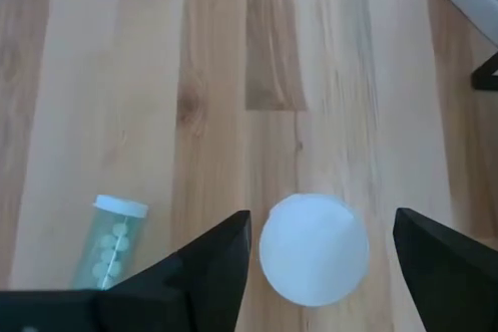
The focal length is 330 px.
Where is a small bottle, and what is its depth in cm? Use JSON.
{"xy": [121, 213], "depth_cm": 17.1}
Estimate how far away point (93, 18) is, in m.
0.217
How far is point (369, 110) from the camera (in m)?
0.217
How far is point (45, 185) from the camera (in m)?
0.193
